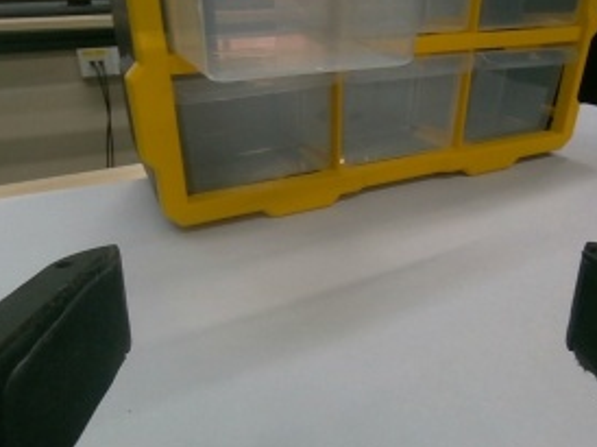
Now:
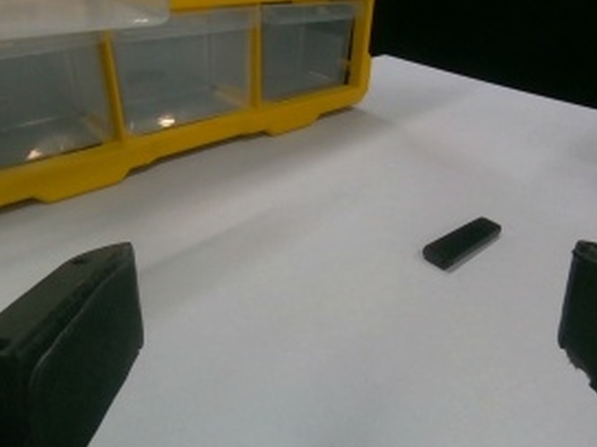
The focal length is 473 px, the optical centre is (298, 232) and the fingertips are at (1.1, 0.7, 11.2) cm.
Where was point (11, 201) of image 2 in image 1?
[246, 212]
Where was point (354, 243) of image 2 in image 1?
[561, 283]
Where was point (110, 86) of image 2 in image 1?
[335, 121]
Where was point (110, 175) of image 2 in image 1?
[323, 198]
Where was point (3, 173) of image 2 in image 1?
[244, 188]
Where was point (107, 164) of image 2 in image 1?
[323, 189]
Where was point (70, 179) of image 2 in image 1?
[292, 199]
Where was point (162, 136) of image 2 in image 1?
[371, 167]
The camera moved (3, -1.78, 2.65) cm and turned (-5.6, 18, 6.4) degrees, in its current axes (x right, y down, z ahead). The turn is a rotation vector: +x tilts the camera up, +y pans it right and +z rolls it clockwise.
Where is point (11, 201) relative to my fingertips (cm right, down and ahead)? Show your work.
Match in image 1: (246, 212)
Lens distortion: small
Without the rotation = (246, 212) rotated by (5.6, -18, -6.4) degrees = (79, 177)
Parallax in x = 79 - 11 = 68 px
Pixels from centre = 79 - 298 = -219 px
Depth = (focal length * move right - pixels from centre * move ahead) / parallax = (473 * 3 - (-219) * 2.65) / 68 = (1419 - (-580.35)) / 68 = 1999.35 / 68 = 29.4 cm
Right of the camera ~ -18.0 cm
Down from the camera ~ -1.9 cm
Offset = (right, down, depth) - fingertips = (-18.0, -1.9, 29.4) - (1.1, 0.7, 11.2) = (-19.1, -2.6, 18.2) cm
Is that point where the fingertips would close? no
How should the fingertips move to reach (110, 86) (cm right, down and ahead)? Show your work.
Match in image 1: (335, 121)
Lens distortion: small
Without the rotation = (335, 121) rotated by (5.6, -18, -6.4) degrees = (167, 71)
Parallax in x = 167 - 110 = 57 px
Pixels from centre = 167 - 298 = -131 px
Depth = (focal length * move right - pixels from centre * move ahead) / parallax = (473 * 3 - (-131) * 2.65) / 57 = (1419 - (-347.15)) / 57 = 1766.15 / 57 = 31.0 cm
Right of the camera ~ -12.5 cm
Down from the camera ~ -9.7 cm
Offset = (right, down, depth) - fingertips = (-12.5, -9.7, 31.0) - (1.1, 0.7, 11.2) = (-13.6, -10.4, 19.8) cm
Is that point where the fingertips would close? no
